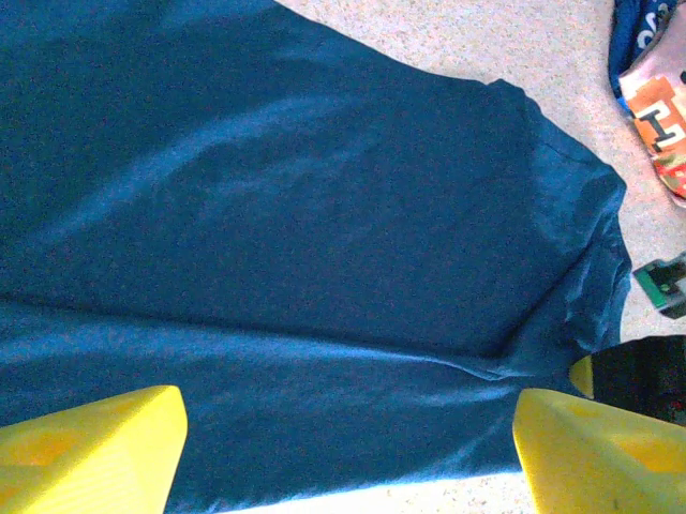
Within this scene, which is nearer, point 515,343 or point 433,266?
point 433,266

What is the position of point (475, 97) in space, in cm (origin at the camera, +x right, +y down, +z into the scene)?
(11.8, -14.1, 36.9)

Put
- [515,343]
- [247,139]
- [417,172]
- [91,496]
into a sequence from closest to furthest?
[91,496], [247,139], [417,172], [515,343]

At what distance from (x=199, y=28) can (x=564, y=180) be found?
1.180 feet

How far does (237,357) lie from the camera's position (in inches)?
9.69

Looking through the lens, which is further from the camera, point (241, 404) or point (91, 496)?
point (241, 404)

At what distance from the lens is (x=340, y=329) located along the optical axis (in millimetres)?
280

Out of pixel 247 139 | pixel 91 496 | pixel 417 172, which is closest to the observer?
pixel 91 496

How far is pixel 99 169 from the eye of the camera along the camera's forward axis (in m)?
0.221

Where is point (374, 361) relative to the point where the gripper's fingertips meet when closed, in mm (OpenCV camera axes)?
(21, 39, 196)

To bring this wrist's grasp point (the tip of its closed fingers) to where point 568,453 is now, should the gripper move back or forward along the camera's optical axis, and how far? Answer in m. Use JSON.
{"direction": "back", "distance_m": 0.021}

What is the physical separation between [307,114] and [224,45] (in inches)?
2.61

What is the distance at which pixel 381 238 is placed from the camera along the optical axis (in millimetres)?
305

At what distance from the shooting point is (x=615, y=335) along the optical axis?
16.80 inches

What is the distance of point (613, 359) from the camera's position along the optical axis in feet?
1.083

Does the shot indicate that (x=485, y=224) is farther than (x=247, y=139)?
Yes

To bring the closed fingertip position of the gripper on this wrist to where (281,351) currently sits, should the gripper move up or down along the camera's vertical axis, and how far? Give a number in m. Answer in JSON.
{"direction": "down", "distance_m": 0.025}

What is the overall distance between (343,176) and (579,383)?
272 millimetres

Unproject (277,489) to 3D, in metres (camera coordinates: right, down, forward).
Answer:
(-0.040, 0.141, 0.250)

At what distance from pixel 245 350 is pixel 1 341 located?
118 mm

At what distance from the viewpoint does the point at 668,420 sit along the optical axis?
0.285 m

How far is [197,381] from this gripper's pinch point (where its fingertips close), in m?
0.168

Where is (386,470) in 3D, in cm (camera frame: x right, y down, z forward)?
(3.0, 14.9, 28.7)

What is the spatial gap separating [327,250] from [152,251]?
0.109m

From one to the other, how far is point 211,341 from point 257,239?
0.219ft

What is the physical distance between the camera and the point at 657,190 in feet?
1.726

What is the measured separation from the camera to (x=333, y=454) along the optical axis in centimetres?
27.0
